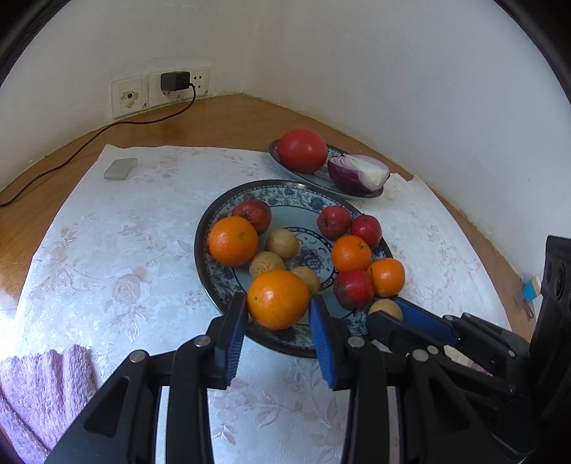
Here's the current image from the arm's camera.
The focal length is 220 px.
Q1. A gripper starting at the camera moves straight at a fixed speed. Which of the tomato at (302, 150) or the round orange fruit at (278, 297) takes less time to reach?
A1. the round orange fruit

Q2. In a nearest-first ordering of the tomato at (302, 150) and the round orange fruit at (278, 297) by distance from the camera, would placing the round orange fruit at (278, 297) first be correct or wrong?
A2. correct

